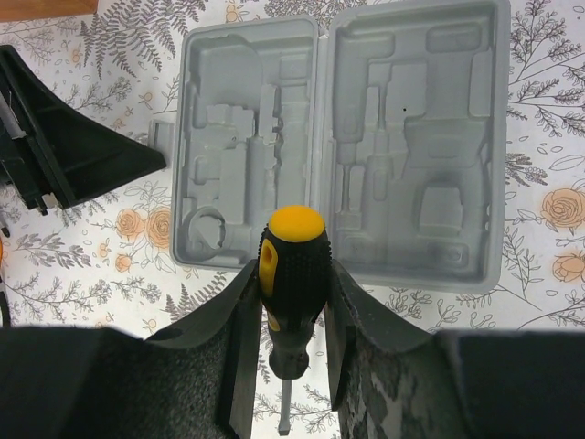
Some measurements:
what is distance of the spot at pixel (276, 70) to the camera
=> About 30.1 cm.
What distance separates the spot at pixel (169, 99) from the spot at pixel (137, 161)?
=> About 8.9 cm.
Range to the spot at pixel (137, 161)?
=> About 27.7 cm.
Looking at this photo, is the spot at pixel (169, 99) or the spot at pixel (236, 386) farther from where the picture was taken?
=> The spot at pixel (169, 99).
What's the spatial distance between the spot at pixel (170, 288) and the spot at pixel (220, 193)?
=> About 10.4 cm.
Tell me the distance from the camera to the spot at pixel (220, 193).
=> About 29.7 cm.
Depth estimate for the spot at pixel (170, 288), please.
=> About 32.8 cm.
